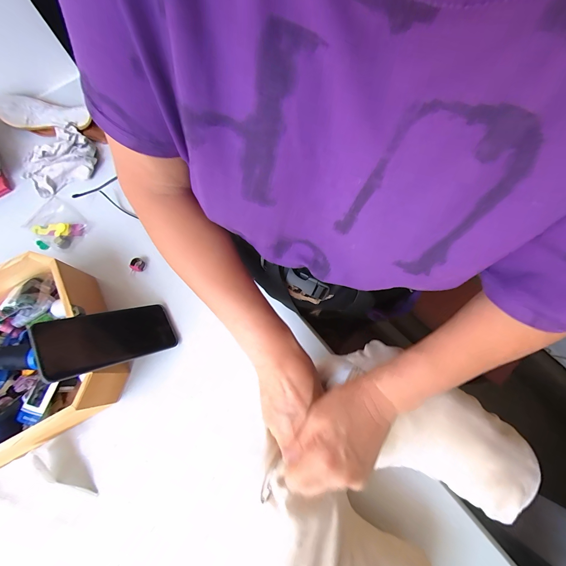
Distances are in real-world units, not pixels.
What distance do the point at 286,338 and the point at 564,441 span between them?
4.204ft

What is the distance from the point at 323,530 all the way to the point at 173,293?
14.53 inches

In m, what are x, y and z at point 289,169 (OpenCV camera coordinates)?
(0.005, -0.080, 0.195)

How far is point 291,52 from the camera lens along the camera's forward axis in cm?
14.2

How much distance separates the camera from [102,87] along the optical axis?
0.197 m

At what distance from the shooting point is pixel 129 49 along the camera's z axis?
168mm

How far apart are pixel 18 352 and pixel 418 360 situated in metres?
0.514

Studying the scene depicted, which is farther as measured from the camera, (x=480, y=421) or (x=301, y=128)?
(x=480, y=421)

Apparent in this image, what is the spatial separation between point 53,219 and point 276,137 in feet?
1.758

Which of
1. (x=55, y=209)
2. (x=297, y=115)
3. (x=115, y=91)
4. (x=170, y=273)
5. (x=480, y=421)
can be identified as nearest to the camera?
(x=297, y=115)

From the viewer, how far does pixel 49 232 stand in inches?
19.59

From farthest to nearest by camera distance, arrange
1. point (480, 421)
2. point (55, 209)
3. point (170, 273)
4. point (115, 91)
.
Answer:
point (55, 209), point (170, 273), point (480, 421), point (115, 91)

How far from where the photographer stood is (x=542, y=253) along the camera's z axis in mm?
224

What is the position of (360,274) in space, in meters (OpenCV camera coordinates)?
(0.074, -0.009, 0.267)

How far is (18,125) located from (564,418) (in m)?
1.829

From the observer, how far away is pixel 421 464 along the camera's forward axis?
0.310 m

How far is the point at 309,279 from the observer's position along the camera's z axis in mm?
313

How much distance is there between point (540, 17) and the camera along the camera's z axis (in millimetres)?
106

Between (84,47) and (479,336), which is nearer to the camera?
(84,47)

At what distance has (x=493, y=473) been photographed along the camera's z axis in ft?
0.953

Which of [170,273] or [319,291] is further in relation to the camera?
[170,273]

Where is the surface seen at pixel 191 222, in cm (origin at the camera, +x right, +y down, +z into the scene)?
(-9.1, -6.0, 27.5)

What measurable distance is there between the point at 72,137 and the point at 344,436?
70.3 cm
